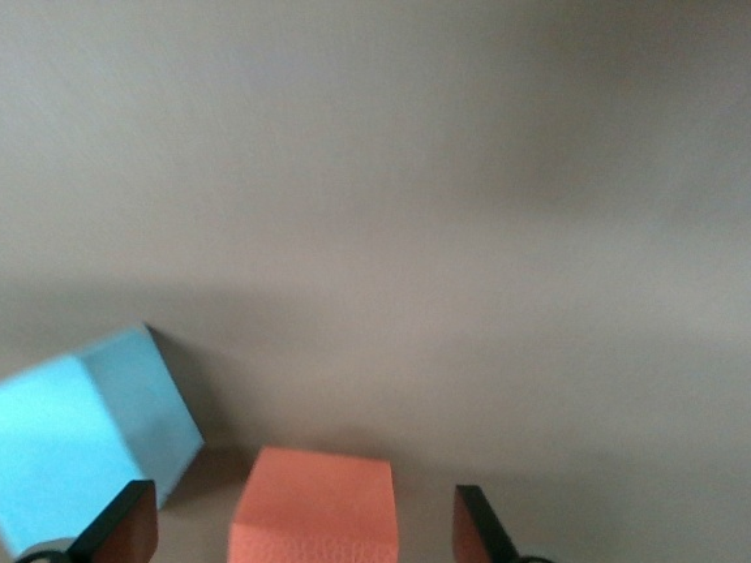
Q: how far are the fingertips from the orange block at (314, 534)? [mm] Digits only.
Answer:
13
